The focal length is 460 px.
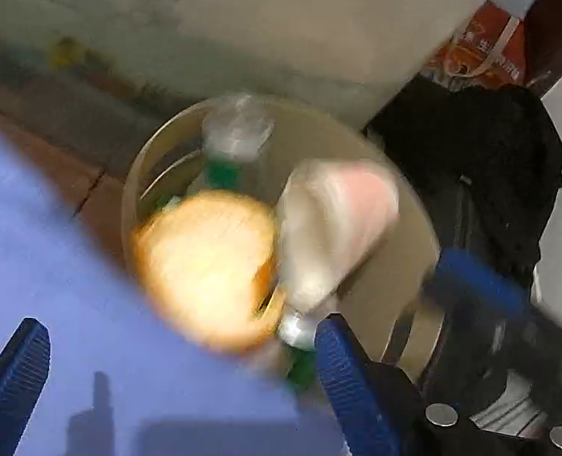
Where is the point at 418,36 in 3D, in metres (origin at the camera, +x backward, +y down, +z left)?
(-0.272, -0.123, -0.095)

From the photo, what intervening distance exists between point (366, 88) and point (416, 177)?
0.38 m

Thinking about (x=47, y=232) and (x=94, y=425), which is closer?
(x=94, y=425)

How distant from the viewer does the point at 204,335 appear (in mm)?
208

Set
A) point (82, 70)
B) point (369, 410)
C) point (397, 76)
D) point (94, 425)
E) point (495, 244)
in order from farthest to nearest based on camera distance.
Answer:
1. point (495, 244)
2. point (82, 70)
3. point (397, 76)
4. point (94, 425)
5. point (369, 410)

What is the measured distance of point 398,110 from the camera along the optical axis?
738mm

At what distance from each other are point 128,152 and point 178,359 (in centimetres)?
30.5

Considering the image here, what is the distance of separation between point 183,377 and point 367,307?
0.20 metres

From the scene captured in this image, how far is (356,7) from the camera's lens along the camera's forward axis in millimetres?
258

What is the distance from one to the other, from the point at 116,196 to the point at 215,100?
9.27 inches

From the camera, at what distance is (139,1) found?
281 millimetres

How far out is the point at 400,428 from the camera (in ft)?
0.25

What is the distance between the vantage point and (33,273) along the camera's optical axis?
163 millimetres

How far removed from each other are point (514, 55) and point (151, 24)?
89.9cm

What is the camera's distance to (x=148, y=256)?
0.23m

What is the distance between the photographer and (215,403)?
0.17 metres

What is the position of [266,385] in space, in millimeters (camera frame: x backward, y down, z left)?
(-184, 66, 4)

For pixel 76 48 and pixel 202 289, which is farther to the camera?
pixel 76 48

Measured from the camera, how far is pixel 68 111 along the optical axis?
39.7cm

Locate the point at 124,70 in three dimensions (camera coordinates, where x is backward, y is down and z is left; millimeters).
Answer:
(-336, -127, 122)

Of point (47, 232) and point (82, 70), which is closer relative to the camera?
point (47, 232)

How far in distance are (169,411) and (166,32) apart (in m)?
0.26

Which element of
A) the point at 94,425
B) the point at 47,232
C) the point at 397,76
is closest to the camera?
the point at 94,425
